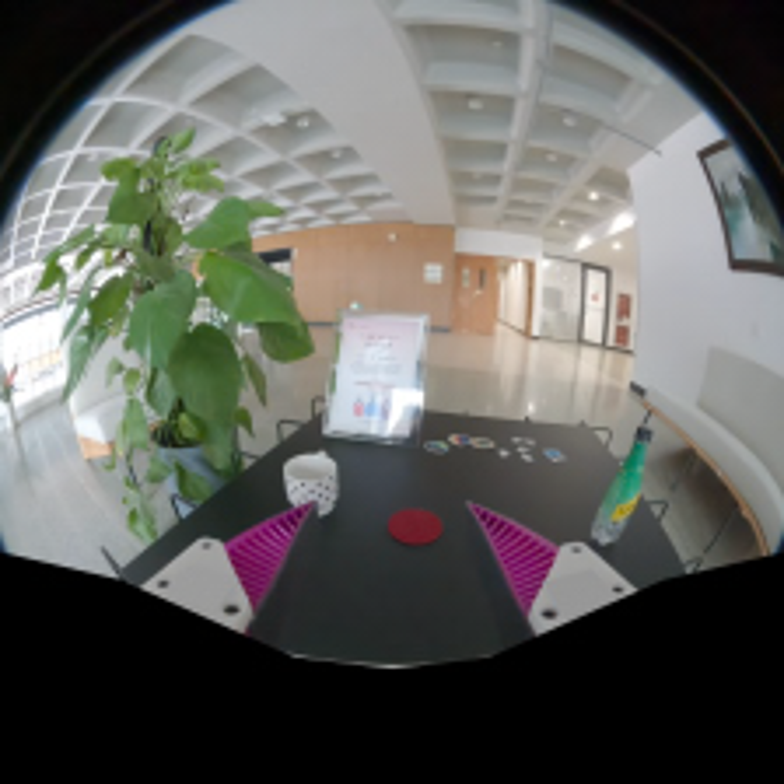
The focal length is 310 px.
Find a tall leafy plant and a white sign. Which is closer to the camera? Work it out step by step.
Tall leafy plant: pixel (176, 316), depth ≈ 39.9 cm
White sign: pixel (379, 369), depth ≈ 76.6 cm
Compare the depths: 39.9 < 76.6
Closer: tall leafy plant
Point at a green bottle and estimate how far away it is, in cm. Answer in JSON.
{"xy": [631, 488], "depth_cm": 33.8}
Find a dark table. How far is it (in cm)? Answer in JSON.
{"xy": [386, 596], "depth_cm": 32.3}
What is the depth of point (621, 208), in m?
3.430
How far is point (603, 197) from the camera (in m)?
3.644
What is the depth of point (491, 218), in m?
6.109
